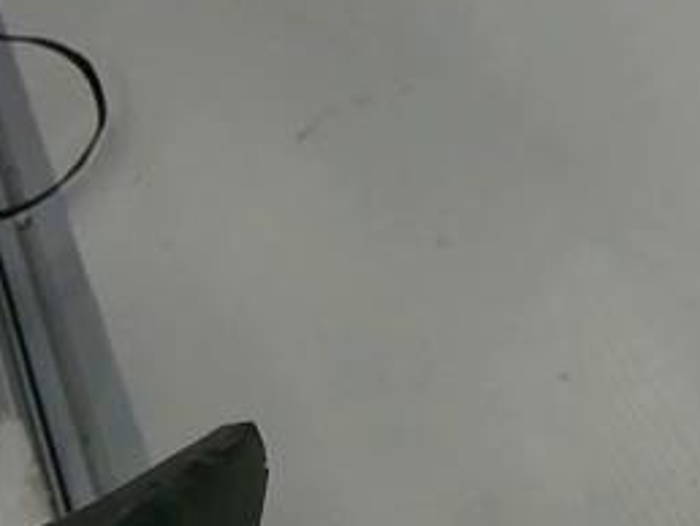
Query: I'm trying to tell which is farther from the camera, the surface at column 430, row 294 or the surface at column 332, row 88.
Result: the surface at column 332, row 88
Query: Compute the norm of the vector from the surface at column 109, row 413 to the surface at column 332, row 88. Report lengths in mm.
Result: 184 millimeters
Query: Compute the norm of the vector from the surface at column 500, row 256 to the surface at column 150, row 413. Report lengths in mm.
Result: 159 millimeters
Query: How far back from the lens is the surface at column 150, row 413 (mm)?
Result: 462 millimeters
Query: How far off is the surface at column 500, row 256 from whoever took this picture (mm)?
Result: 454 millimeters
